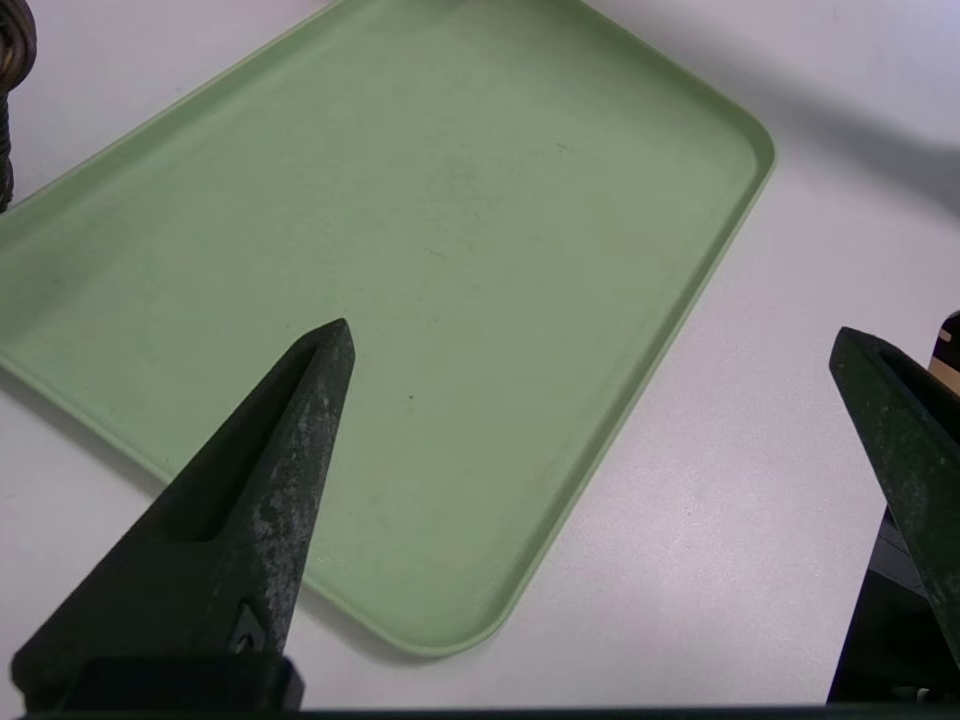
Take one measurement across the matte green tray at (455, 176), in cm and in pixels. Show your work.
Actual span ~ 27.0 cm
Edge pixels: (173, 108), (623, 415)
Span in pixels = sqrt((623 - 173)**2 + (415 - 108)**2) = 545 px
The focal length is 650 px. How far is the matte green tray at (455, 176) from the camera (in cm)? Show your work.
Distance from the camera = focal length * actual span / span in pixels = 650 * 27.0 / 545 = 32.2 cm
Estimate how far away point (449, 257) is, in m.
0.328
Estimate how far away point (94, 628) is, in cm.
6.3
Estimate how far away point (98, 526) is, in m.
0.242
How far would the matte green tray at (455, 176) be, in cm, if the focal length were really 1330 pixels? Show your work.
Distance from the camera = focal length * actual span / span in pixels = 1330 * 27.0 / 545 = 65.9 cm
